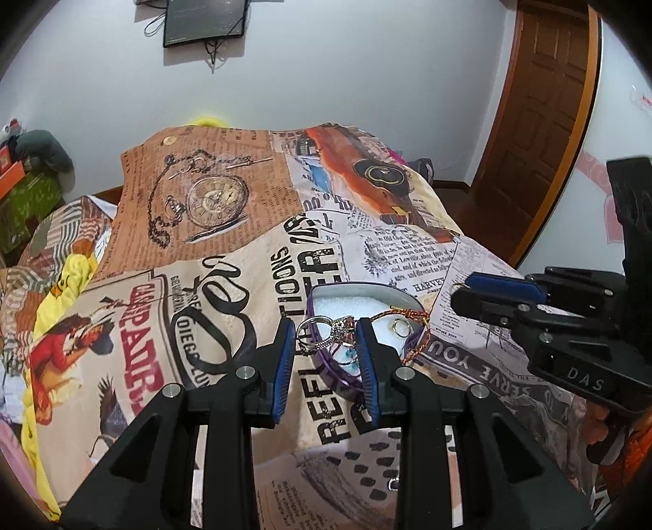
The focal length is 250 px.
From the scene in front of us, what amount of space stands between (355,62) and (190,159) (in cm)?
114.8

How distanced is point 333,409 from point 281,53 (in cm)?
138.7

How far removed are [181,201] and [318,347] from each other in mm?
403

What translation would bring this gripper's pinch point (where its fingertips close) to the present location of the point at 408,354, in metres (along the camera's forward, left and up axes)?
(0.032, -0.059, -0.030)

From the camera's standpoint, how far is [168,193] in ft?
1.312

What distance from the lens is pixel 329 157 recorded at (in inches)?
25.10

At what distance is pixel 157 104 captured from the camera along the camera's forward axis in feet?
2.795

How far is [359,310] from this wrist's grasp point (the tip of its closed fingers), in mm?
79

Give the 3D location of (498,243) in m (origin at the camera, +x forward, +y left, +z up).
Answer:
(1.473, -1.218, 0.137)

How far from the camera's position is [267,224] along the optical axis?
0.413 metres

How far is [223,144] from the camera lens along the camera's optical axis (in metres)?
0.492

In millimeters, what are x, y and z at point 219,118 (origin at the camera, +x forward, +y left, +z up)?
(1052, 551, 745)

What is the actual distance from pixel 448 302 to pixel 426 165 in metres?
1.442

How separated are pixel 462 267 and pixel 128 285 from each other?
47.5 cm

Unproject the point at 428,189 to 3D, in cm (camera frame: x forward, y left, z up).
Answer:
(64.1, -28.4, 20.5)

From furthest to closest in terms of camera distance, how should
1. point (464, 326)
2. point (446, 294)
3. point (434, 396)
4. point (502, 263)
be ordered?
point (502, 263) → point (446, 294) → point (464, 326) → point (434, 396)

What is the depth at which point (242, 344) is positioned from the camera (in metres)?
0.187

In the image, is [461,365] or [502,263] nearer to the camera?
[461,365]

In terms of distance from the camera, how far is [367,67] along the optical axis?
1073 millimetres

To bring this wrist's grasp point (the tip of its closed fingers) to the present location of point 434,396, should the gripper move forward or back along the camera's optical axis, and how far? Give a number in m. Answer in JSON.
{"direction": "back", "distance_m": 0.063}

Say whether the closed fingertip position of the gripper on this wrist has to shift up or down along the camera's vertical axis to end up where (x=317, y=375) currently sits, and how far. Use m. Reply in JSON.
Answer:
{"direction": "down", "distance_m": 0.051}

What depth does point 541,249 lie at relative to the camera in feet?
2.878

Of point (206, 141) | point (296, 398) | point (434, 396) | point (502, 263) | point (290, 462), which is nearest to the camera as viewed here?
point (434, 396)

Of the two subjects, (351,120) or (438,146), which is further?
(438,146)

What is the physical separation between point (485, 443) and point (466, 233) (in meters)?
1.738

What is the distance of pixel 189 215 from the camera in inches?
16.19

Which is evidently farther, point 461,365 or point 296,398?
point 461,365
